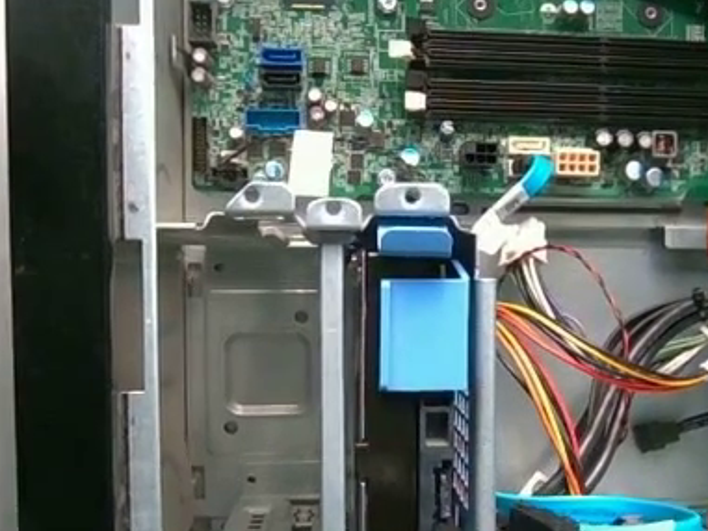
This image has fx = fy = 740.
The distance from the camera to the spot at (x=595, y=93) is 31 centimeters.
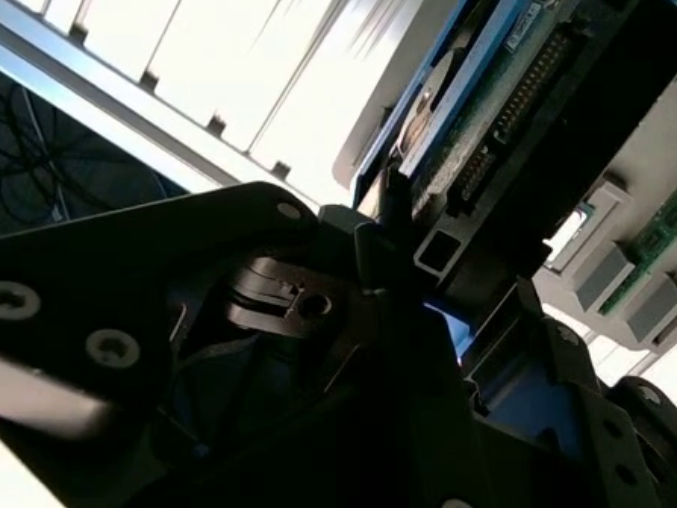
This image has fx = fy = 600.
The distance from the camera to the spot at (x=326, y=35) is 29 centimeters.
